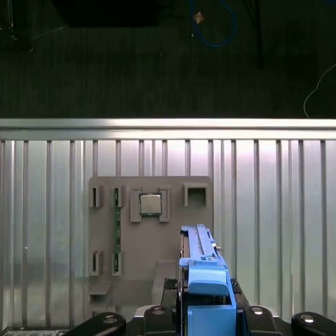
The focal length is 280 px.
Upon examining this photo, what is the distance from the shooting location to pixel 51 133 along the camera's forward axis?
48.8 cm

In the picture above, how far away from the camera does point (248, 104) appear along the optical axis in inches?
51.18

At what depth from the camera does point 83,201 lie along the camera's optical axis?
1.579 ft

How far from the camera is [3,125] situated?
49.1 centimetres

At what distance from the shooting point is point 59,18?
1.354 metres

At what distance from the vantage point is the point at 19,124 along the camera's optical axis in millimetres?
490

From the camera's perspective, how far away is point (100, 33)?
1.346 meters

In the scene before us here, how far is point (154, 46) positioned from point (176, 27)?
0.142m

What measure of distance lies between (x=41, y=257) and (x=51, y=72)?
111.2cm

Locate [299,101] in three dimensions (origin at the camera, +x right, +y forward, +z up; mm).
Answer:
(635, 1290, 319)

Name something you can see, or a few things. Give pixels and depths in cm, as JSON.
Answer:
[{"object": "small square silver chip", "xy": [150, 204], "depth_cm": 45.6}]

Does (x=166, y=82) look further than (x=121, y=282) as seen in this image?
Yes

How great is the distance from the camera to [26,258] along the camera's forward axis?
482 mm

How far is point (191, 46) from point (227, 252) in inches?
44.13

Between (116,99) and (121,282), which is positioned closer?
(121,282)

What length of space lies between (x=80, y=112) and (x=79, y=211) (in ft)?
3.143

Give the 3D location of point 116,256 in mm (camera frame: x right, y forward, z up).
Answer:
(-82, 443, -140)
